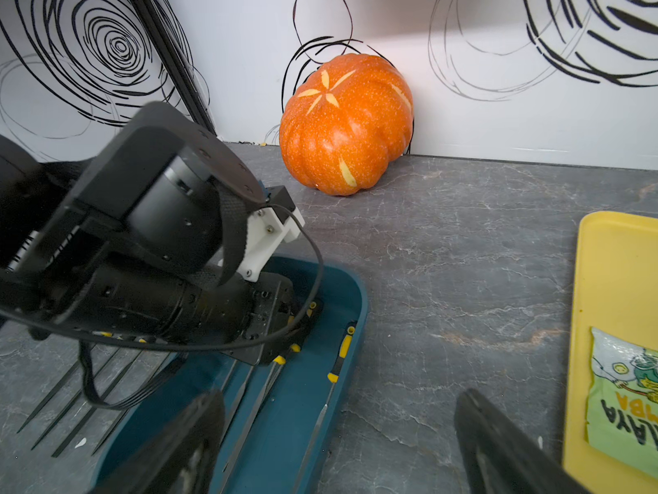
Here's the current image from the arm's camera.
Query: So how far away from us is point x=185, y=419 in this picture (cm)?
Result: Approximately 8 centimetres.
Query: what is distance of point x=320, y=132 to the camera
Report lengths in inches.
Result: Approximately 16 inches.
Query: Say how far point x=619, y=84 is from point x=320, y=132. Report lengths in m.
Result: Approximately 0.42 metres.
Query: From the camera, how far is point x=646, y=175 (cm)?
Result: Approximately 37 centimetres.
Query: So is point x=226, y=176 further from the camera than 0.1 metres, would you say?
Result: Yes.
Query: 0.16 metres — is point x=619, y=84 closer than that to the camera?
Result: No.
